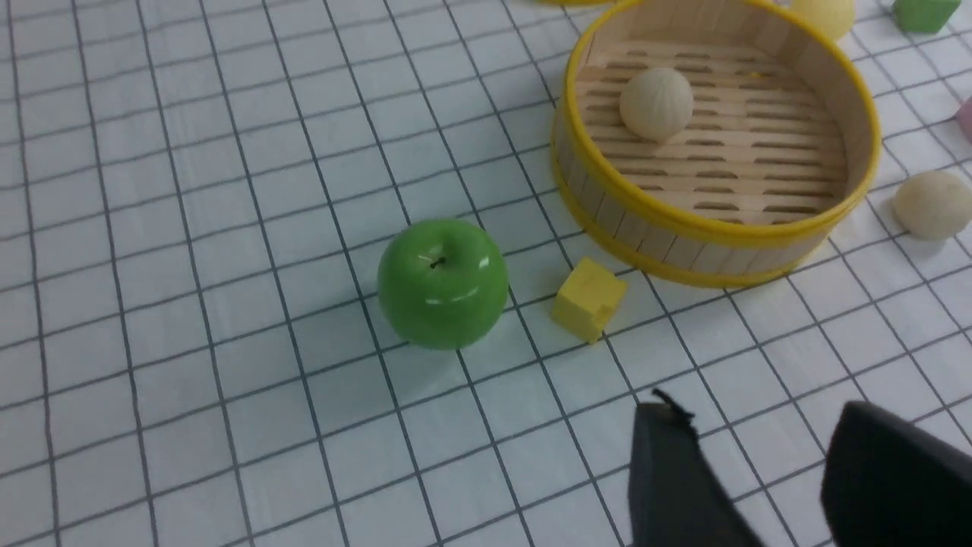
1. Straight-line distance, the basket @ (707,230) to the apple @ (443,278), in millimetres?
166 millimetres
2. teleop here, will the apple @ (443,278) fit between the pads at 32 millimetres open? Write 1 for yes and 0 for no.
0
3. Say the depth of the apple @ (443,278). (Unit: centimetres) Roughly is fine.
39 centimetres
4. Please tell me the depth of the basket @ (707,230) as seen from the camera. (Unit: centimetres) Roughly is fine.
42 centimetres
